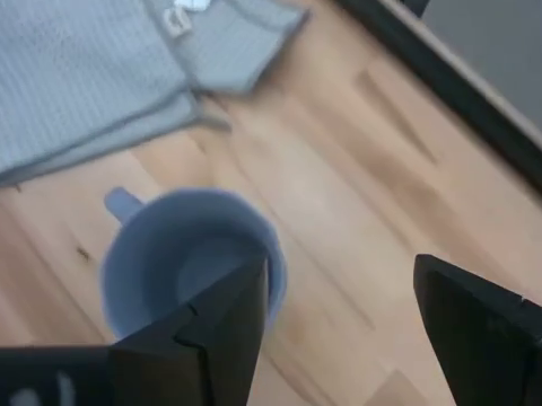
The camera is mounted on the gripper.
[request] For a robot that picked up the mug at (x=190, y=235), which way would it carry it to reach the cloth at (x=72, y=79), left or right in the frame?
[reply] Left
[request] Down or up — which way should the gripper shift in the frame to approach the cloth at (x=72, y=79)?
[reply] Up
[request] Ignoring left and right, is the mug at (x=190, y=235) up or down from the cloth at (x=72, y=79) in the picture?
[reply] Down
